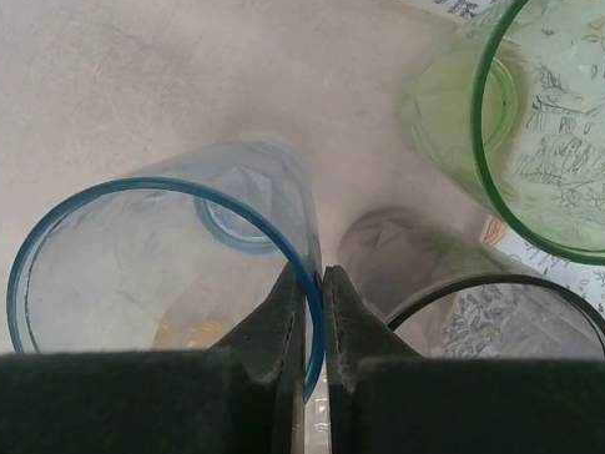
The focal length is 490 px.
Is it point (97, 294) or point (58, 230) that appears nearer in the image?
point (58, 230)

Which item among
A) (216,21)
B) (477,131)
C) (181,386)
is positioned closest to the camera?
(181,386)

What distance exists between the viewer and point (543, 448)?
0.031 metres

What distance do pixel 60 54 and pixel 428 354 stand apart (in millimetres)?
256

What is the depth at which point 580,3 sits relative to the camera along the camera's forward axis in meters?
0.148

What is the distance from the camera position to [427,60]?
0.814 ft

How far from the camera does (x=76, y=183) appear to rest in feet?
0.857

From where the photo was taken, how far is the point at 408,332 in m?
0.285

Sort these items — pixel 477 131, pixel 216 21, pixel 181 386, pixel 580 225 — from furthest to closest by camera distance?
pixel 216 21 → pixel 580 225 → pixel 477 131 → pixel 181 386

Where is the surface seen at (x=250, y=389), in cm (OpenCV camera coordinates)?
(-0.5, 1.4, 4.4)

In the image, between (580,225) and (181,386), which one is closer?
(181,386)

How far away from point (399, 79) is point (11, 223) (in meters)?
0.218

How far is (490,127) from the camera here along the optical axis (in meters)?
0.254

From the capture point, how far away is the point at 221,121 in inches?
10.02

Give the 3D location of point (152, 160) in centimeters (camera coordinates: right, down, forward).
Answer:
(-7.8, -3.5, 25.8)

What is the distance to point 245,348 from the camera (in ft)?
0.278

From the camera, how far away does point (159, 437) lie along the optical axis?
33 mm

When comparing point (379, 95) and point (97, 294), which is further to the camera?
point (379, 95)

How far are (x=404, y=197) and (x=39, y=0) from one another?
20.8cm

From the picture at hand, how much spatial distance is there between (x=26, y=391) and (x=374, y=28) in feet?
0.799

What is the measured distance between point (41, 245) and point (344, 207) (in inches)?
6.51

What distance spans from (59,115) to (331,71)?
0.460 ft

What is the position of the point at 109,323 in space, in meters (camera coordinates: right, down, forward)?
(-0.060, 0.030, 0.157)
